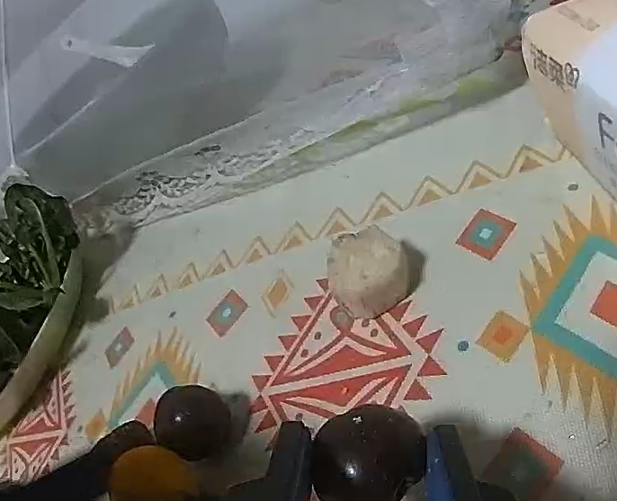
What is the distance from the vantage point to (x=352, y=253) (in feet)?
0.629

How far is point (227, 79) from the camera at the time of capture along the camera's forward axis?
0.286m

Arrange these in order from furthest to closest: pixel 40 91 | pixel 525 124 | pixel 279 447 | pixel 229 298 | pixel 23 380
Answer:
pixel 40 91 > pixel 23 380 > pixel 229 298 > pixel 525 124 > pixel 279 447

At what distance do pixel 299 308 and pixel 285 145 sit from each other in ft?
0.323

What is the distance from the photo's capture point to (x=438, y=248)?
0.647 feet

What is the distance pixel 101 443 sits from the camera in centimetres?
17.9

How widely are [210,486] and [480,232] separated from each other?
132 millimetres

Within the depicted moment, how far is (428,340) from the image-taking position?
17.3cm

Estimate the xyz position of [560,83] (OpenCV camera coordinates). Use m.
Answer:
(0.077, -0.054, 0.154)

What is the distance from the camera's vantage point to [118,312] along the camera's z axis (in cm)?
29.0

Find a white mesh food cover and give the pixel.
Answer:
(192, 36)

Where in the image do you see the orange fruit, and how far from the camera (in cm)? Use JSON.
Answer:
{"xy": [149, 477], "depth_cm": 15.7}

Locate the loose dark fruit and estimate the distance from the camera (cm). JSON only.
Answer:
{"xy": [192, 419], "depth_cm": 17.8}

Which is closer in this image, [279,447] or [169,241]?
[279,447]

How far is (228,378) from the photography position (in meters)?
0.210

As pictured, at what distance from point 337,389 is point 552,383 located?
2.80 inches

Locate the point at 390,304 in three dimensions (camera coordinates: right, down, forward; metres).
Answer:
(0.028, 0.019, 0.188)

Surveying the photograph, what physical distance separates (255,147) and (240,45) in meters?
0.056

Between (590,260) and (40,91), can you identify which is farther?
(40,91)

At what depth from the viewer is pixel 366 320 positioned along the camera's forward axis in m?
0.193
